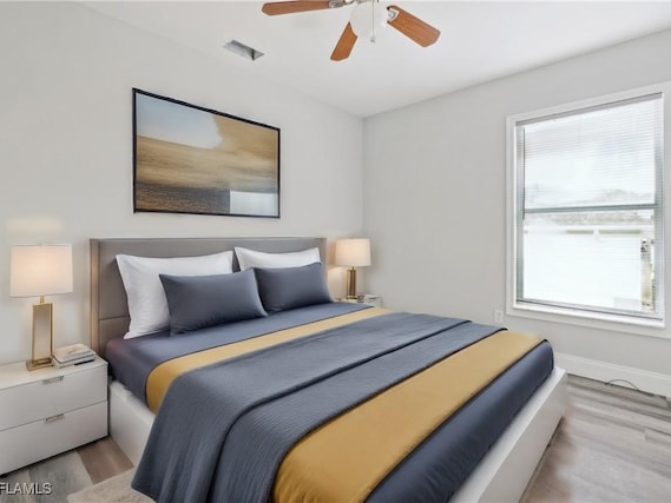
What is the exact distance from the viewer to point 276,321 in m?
2.56

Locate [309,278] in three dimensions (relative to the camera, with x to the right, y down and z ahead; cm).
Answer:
(-21, 23, 310)

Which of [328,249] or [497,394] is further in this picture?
[328,249]

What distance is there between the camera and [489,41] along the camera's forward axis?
274cm

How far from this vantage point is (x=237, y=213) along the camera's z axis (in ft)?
10.6

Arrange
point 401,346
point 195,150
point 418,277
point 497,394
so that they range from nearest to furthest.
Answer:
point 497,394, point 401,346, point 195,150, point 418,277

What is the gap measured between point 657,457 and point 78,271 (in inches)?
138

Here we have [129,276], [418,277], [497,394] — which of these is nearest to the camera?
[497,394]

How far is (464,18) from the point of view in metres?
2.46

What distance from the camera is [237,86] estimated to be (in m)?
3.25

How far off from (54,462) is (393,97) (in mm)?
3892

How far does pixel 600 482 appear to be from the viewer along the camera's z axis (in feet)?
5.62

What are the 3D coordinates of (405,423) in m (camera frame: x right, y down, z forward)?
(0.23, 0.58, 1.23)

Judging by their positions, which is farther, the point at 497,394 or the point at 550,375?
the point at 550,375

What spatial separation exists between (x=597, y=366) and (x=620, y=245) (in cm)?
99

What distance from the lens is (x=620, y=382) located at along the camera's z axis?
9.15 feet

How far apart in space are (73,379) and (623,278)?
3.81 metres

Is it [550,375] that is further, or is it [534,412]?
[550,375]

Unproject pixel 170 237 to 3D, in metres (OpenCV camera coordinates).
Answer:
(-1.24, -0.11, 2.83)

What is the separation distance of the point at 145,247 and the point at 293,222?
1472 millimetres

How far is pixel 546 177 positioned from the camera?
323 centimetres

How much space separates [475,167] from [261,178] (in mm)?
2059

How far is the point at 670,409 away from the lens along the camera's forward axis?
240 centimetres
